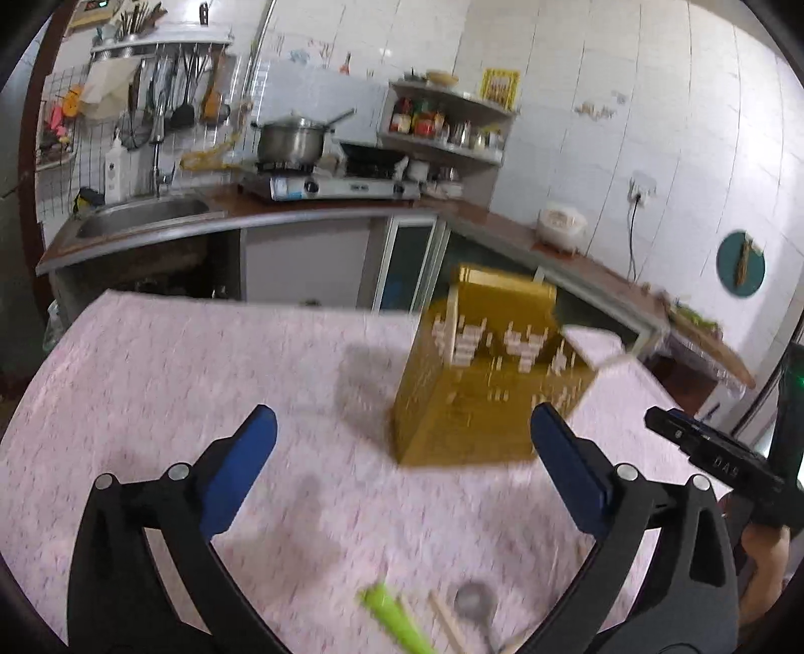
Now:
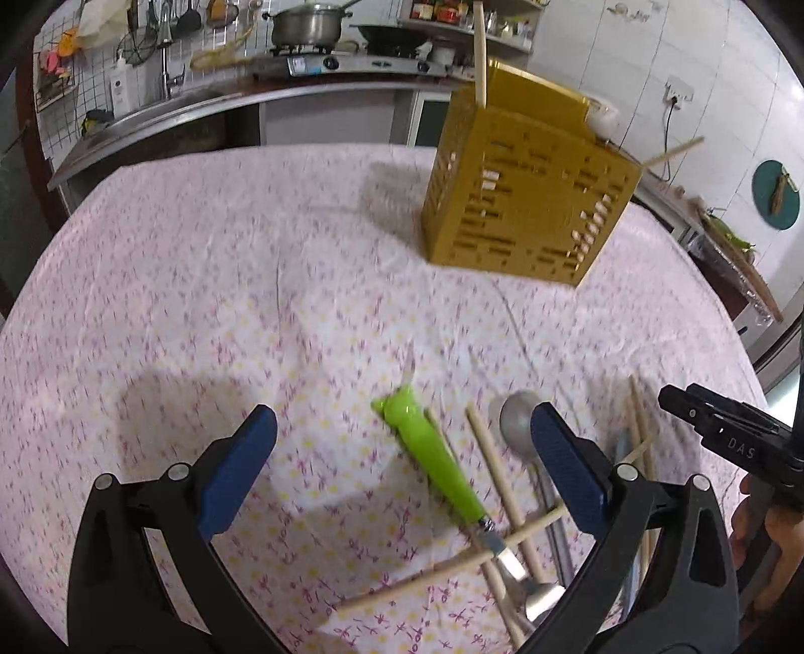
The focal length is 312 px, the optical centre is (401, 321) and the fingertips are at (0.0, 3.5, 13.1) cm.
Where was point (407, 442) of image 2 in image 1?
[382, 618]
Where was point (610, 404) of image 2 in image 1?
[554, 568]
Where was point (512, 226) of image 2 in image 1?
[478, 421]
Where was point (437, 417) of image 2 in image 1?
[406, 602]
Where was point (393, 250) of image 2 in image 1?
[367, 456]
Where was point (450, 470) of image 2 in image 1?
[416, 638]
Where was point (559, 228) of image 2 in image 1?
[521, 417]
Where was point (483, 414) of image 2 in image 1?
[442, 594]
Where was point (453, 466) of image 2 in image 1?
[418, 635]
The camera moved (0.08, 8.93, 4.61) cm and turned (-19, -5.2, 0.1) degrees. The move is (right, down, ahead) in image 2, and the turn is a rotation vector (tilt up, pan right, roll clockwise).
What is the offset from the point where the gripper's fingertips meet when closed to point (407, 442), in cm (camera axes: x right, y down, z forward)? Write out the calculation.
In image 1: (382, 618)
Lens distortion: too large to triangulate
Depth by eye ≈ 14.8 cm
Right of the camera ≈ 0.3 cm
Down from the camera ≈ 6.1 cm
Offset = (right, down, depth) − fingertips = (0.3, 6.1, 14.8) − (0.0, 3.5, 13.1) = (0.3, 2.6, 1.7) cm
Between the fingers? no
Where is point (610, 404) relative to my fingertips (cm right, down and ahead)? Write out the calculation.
In image 1: (554, 568)
Lens distortion: too large to triangulate
Depth by eye ≈ 18.8 cm
Right of the camera ≈ 15.6 cm
Down from the camera ≈ 6.2 cm
Offset = (right, down, depth) − fingertips = (15.6, 6.2, 18.8) − (0.0, 3.5, 13.1) = (15.6, 2.7, 5.7) cm
Between the fingers? no
